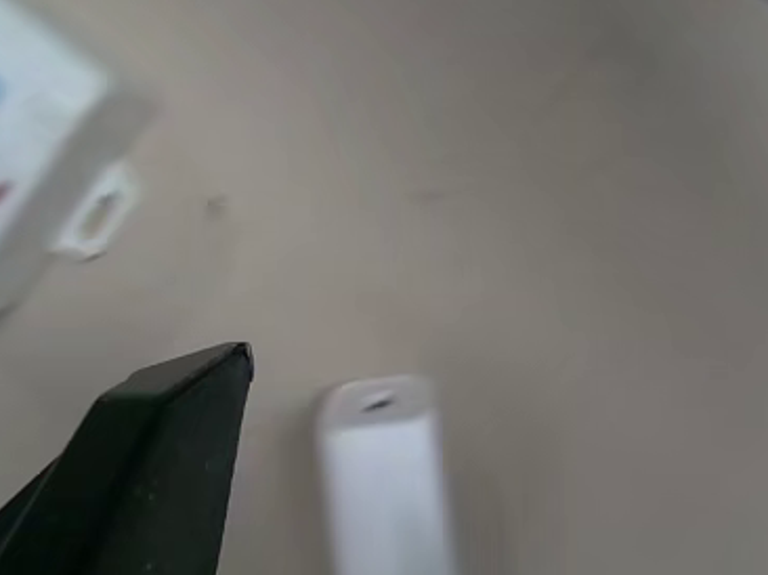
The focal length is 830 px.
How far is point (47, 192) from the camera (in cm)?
16.0
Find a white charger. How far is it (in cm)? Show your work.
Pixel: (389, 510)
Opposite edges: (329, 524), (449, 508)
Apparent span = √((449 - 329)² + (524 - 508)²) = 121 px
Physical span ≈ 2.4 cm
Depth = focal length × physical span / apparent span = 830 × 2.4 / 121 = 16.5 cm
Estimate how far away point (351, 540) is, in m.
0.17
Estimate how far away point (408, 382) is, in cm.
18.8
